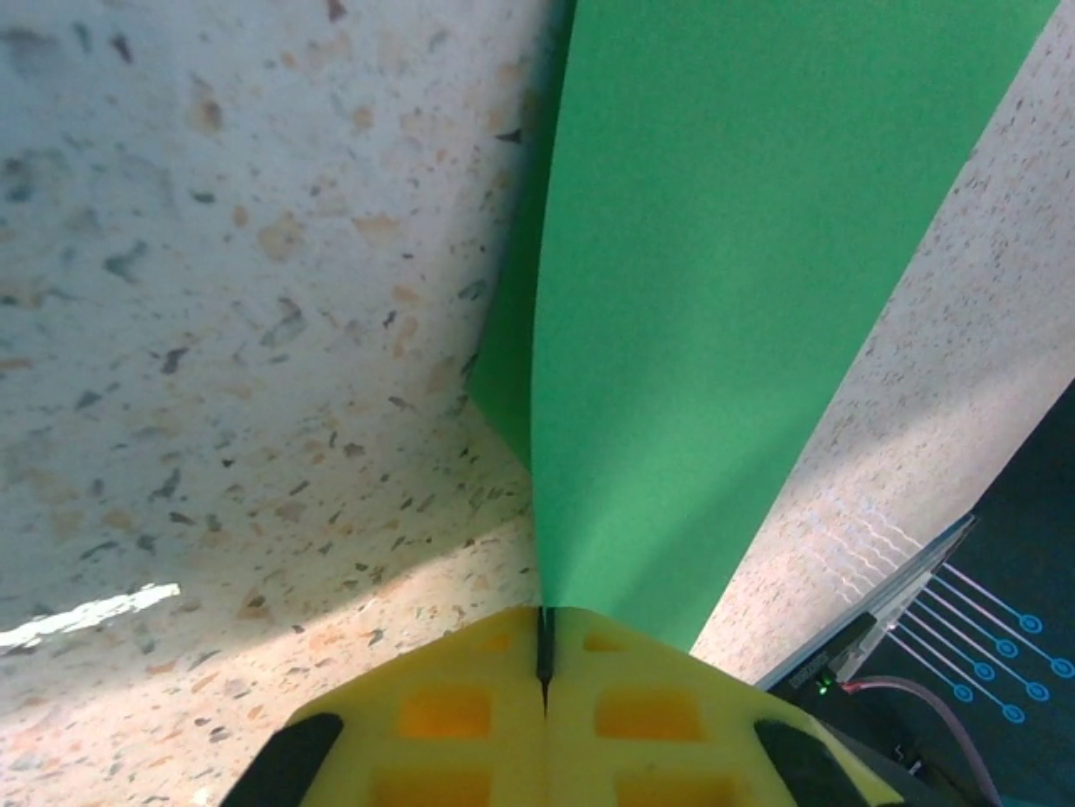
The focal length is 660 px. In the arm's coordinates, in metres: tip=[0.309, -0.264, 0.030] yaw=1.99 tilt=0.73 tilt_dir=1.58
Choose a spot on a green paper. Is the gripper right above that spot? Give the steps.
Green paper: pixel (760, 158)
Where the gripper would land: (469, 554)
Error right in the image ≈ 0.052 m
Error up in the image ≈ 0.051 m
Image right, in the arm's axes = (cos(yaw), sin(yaw)) = (cos(1.99), sin(1.99)) = (-0.407, 0.913)
Image up, in the arm's axes = (-sin(yaw), cos(yaw)) = (-0.913, -0.407)
Move = error right · image right + error up · image up = 0.052 · (-0.407, 0.913) + 0.051 · (-0.913, -0.407) = (-0.068, 0.027) m
New position = tip + move = (0.309, -0.264) + (-0.068, 0.027) = (0.241, -0.237) m
Length of the move = √((-0.068)² + 0.027²) = 0.073 m
Lined up (within 0.02 m)? 0.073 ≥ 0.02, so no
